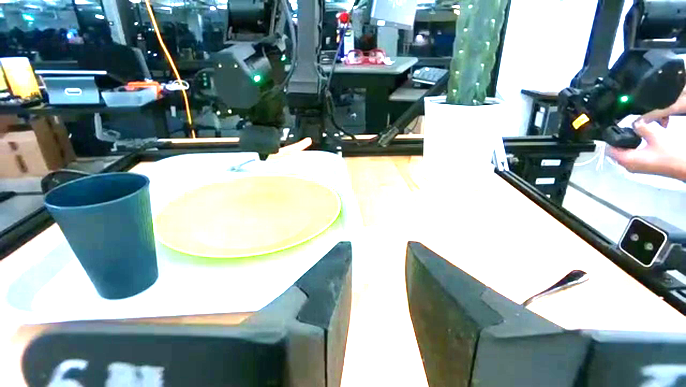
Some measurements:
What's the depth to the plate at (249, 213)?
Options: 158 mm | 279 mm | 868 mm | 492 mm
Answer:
492 mm
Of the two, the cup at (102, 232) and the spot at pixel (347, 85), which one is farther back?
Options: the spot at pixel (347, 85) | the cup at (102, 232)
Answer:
the spot at pixel (347, 85)
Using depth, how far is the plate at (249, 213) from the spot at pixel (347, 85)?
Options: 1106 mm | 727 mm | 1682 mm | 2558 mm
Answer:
727 mm
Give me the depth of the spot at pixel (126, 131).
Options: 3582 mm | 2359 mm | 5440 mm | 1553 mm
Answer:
2359 mm
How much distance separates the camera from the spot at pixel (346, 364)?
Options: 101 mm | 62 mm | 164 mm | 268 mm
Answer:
268 mm
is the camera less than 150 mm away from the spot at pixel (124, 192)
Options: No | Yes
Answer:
No
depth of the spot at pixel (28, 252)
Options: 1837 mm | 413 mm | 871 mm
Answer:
413 mm
